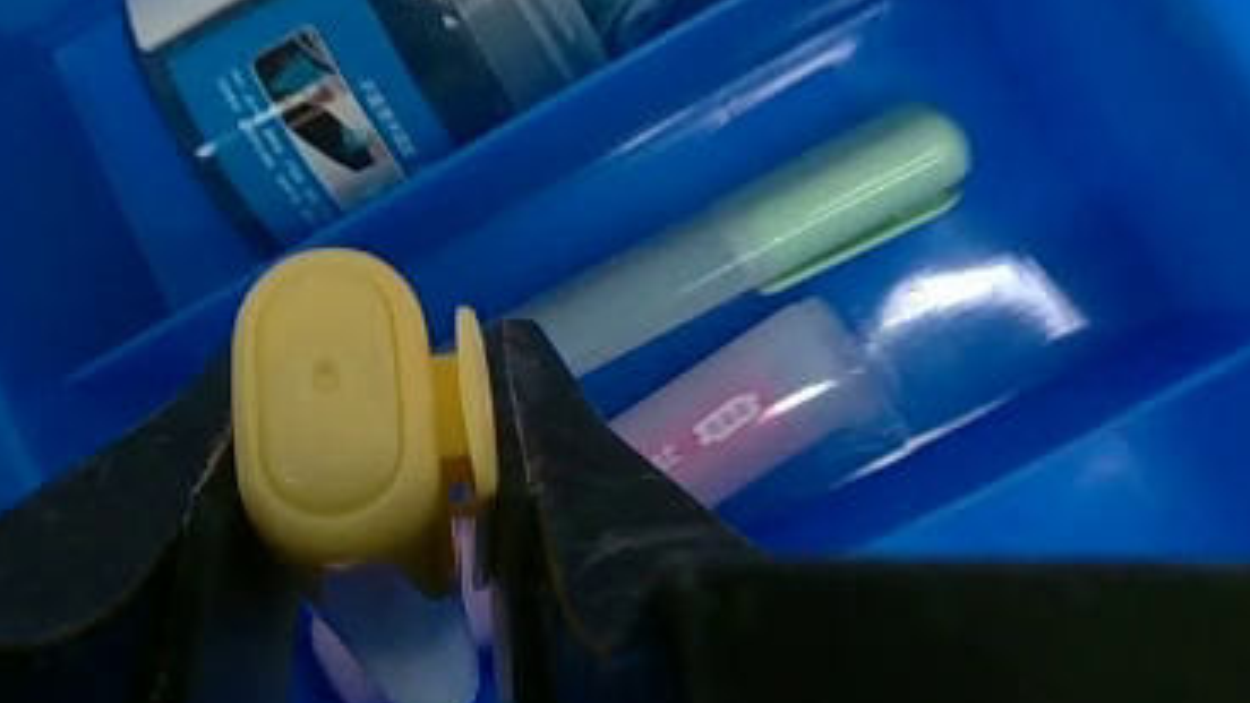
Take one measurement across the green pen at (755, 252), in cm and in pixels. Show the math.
Real span ~ 1.9 cm
Opposite edges: (728, 199), (774, 290)
Span in the image = sqrt((774 - 728)**2 + (290 - 199)**2) = 102 px
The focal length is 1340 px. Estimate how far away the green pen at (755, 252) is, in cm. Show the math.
Depth = focal length * real span / span in the image = 1340 * 1.9 / 102 = 25.0 cm
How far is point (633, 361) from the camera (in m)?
0.260
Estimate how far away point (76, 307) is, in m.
0.245
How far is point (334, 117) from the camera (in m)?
0.222
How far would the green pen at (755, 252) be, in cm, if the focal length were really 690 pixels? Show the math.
Depth = focal length * real span / span in the image = 690 * 1.9 / 102 = 12.9 cm
